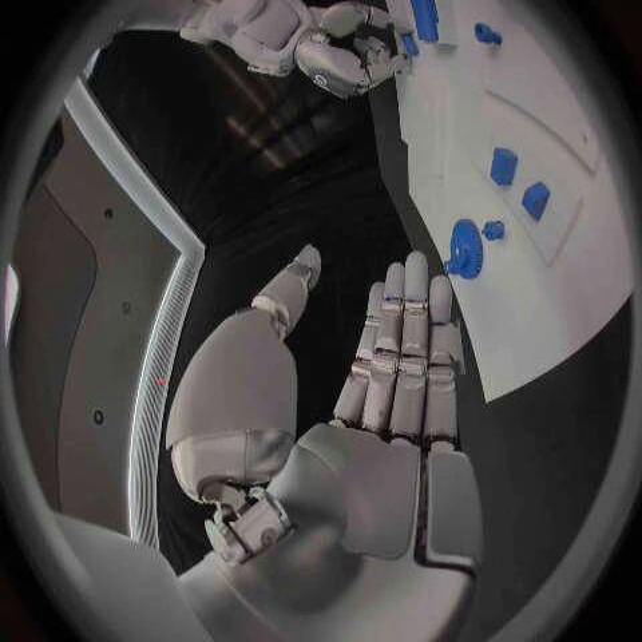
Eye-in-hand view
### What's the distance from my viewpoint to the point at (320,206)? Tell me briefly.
36.2in.

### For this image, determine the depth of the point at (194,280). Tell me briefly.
I'd say 49.4in.

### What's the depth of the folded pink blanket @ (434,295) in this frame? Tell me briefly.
I can't spot any folded pink blanket.

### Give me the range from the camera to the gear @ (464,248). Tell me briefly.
Around 6.6in.

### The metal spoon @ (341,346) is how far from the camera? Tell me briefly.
I can't see the metal spoon here.

